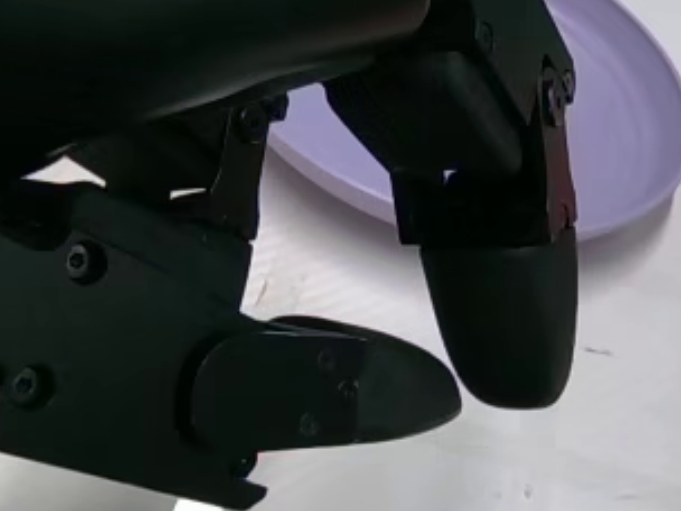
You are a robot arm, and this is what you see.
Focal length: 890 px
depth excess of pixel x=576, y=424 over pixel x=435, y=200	134 millimeters.
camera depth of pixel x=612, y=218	313 millimeters.
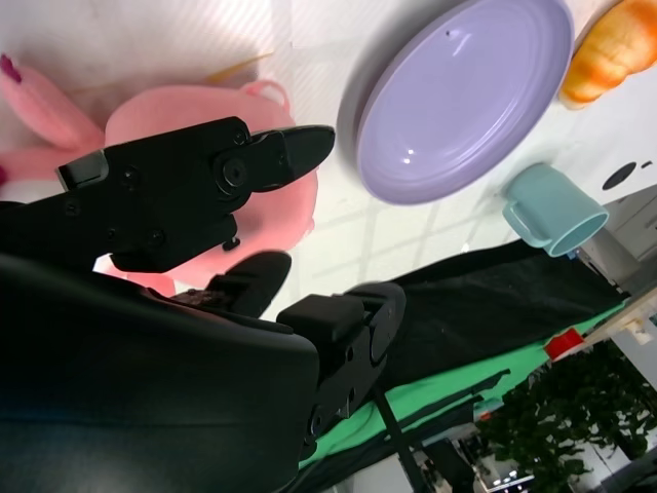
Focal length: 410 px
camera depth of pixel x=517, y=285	1015 millimeters.
